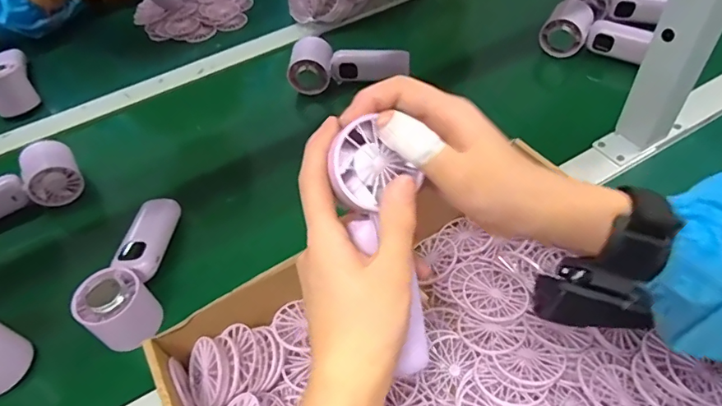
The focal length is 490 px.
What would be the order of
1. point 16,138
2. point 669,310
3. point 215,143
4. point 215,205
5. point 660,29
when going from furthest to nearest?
point 215,143, point 16,138, point 215,205, point 660,29, point 669,310

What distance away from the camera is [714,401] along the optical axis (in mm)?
313

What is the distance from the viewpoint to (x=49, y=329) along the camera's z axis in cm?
46.2

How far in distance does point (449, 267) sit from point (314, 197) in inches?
7.55

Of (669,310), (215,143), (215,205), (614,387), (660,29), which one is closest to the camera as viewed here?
(669,310)

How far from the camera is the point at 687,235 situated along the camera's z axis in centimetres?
26.9

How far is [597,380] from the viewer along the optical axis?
1.104ft

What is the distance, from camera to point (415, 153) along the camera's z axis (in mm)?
264

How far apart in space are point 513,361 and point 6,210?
539 millimetres

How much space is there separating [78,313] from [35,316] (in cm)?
9.7

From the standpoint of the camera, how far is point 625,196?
28.4 centimetres

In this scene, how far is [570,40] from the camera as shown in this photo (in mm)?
625

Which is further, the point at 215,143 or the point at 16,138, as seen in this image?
the point at 215,143

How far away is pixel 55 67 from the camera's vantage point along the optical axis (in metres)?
0.763

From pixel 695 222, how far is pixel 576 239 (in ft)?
0.202

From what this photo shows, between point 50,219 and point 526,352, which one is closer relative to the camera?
point 526,352

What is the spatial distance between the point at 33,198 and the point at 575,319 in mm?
548

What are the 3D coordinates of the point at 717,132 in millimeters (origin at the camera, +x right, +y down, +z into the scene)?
(401, -79, 547)

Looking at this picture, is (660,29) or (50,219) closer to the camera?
(660,29)

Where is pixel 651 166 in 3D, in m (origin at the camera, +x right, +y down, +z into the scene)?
(0.326, -0.041, 0.544)

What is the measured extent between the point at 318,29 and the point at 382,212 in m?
0.543

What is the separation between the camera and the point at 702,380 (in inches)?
12.64

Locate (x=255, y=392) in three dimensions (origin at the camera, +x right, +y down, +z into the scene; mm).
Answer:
(-78, 140, 359)
